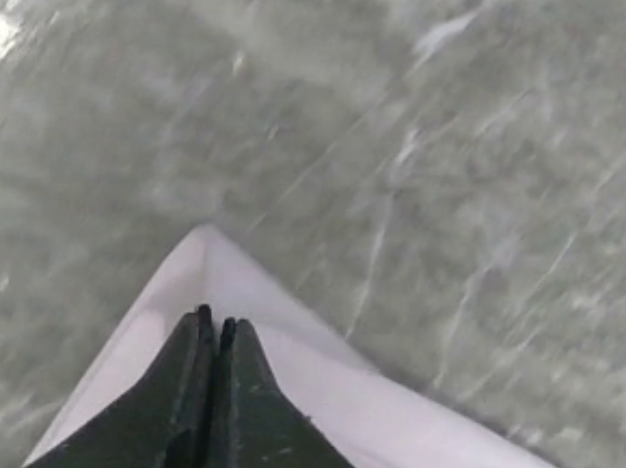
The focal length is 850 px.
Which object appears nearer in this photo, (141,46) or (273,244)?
(141,46)

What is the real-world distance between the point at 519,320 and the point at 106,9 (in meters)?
0.155

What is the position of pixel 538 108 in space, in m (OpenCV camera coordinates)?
(0.067, -0.038, 0.259)

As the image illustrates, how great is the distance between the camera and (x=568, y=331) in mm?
275

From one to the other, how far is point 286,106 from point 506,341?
4.04 inches

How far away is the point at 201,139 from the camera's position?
228 millimetres

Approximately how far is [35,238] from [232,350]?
0.114m

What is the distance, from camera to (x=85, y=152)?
219 millimetres

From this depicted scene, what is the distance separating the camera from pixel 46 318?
223 mm

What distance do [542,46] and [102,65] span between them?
129mm

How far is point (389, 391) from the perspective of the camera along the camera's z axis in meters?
0.258

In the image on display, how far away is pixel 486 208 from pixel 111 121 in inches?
4.50

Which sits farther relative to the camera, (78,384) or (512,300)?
(512,300)

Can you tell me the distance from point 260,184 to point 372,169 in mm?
33

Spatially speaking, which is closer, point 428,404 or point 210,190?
point 210,190

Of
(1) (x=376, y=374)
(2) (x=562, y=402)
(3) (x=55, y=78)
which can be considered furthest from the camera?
(2) (x=562, y=402)

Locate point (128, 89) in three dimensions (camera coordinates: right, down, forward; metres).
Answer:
(-0.049, -0.038, 0.220)

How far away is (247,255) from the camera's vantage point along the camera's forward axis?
0.778ft

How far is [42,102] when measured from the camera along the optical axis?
213mm

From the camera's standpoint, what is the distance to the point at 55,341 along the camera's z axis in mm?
224

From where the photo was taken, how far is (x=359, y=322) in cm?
25.2

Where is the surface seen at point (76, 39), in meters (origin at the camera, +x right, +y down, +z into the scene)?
(-0.061, -0.050, 0.213)

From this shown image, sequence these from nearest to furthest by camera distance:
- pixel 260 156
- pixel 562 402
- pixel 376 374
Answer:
pixel 260 156 → pixel 376 374 → pixel 562 402
